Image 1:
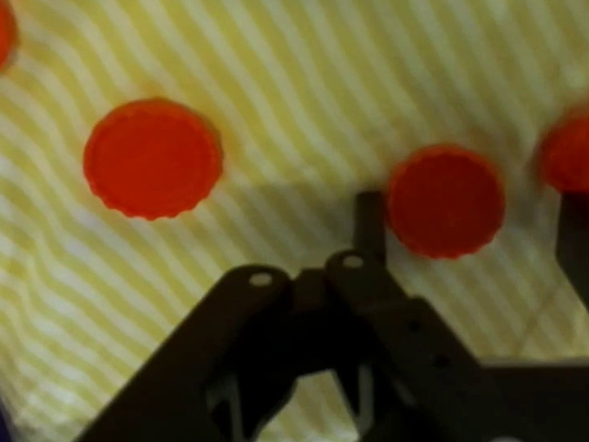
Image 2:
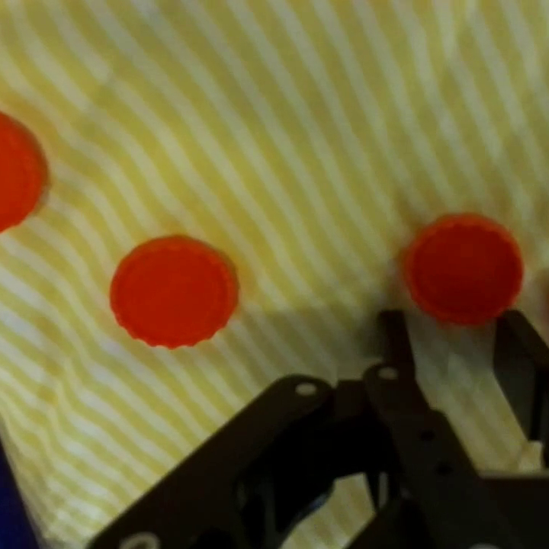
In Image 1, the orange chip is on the right.
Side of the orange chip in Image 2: left.
